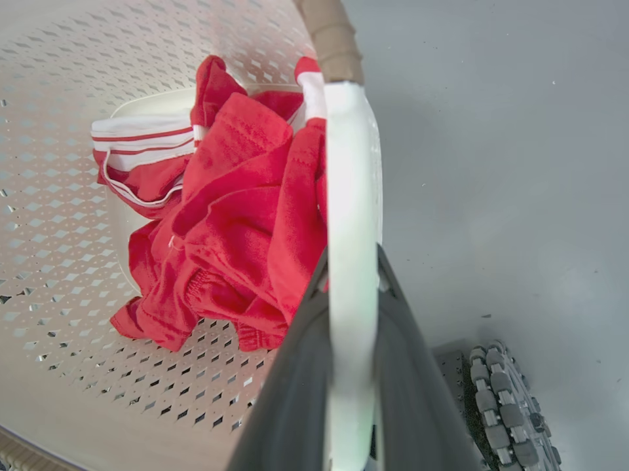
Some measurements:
Q1. Check whether point 27,357 lies at a greater depth than point 56,235.
A1. No

Q2. what depth is point 47,157 at
Measure in centimetres. Leave out the unit.
A2. 28.5

Q3. So how far away from us is point 124,272 in this picture (centimetres)? Leave out the unit.
A3. 31.9

